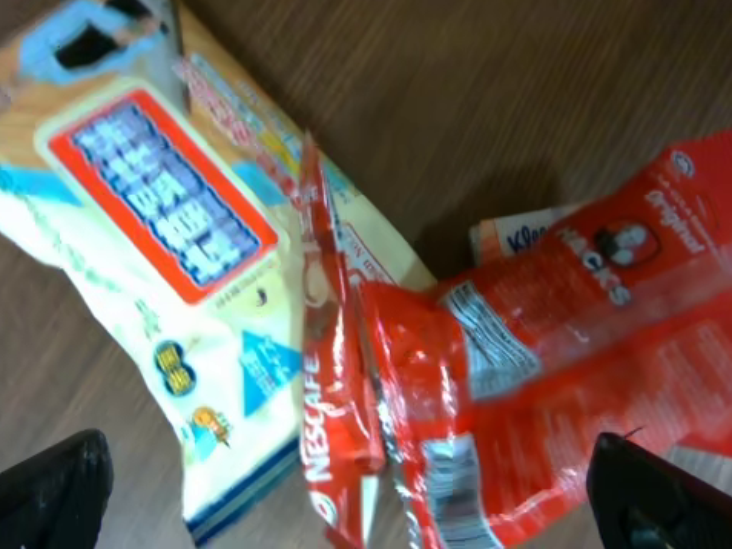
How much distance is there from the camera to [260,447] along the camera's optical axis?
182 millimetres

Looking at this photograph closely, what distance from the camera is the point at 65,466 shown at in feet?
0.257

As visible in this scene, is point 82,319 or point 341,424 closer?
point 341,424

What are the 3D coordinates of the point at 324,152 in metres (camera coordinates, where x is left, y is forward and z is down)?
(0.019, 0.225, -0.055)

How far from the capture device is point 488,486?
0.523 ft

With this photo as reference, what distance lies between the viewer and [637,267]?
0.156 metres

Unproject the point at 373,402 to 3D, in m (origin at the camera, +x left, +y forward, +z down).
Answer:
(-0.003, 0.173, 0.045)

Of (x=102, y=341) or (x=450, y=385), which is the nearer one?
(x=450, y=385)

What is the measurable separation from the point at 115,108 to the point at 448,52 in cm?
14.8

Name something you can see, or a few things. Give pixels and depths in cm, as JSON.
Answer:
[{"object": "cream plastic pack", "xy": [155, 213], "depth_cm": 17.8}]

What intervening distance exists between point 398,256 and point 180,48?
0.126m

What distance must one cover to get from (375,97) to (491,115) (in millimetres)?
54

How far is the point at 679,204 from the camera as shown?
0.158 m

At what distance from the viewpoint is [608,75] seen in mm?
236

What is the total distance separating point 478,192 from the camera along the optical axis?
0.743 ft

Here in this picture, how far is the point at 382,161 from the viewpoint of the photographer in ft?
0.742

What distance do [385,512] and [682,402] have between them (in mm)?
122

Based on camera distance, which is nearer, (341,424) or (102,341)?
(341,424)
